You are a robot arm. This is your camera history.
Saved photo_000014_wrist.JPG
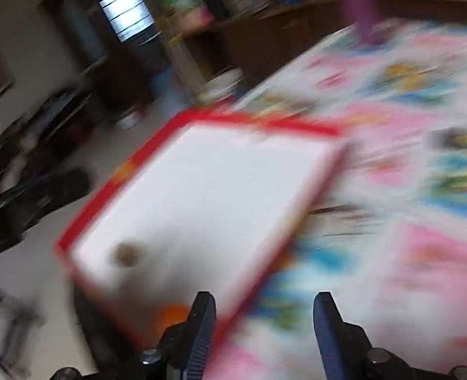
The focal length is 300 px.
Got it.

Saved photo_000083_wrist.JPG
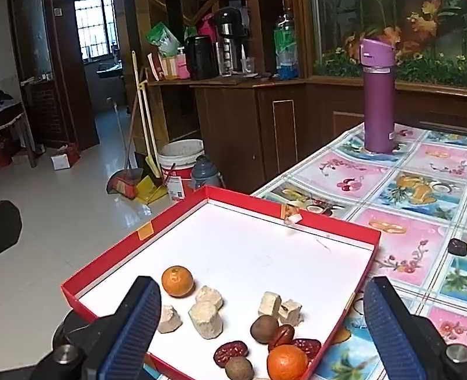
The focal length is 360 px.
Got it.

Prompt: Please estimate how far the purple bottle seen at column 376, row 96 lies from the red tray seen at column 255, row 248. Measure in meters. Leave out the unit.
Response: 0.40

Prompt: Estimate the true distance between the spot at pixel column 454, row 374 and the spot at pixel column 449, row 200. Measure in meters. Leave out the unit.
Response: 0.49

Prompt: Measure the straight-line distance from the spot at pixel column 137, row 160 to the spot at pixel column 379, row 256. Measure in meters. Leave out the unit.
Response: 2.34

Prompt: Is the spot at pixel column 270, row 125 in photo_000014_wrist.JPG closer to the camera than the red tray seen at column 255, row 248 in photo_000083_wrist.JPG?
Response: Yes

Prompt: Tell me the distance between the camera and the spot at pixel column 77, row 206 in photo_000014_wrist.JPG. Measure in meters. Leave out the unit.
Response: 2.39

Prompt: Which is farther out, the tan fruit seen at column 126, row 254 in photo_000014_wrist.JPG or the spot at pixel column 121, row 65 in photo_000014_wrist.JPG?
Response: spot at pixel column 121, row 65 in photo_000014_wrist.JPG

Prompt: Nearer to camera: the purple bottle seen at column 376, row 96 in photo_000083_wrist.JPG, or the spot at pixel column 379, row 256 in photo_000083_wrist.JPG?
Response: spot at pixel column 379, row 256 in photo_000083_wrist.JPG

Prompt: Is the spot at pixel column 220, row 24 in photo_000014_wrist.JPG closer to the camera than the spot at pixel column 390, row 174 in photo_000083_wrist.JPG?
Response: No

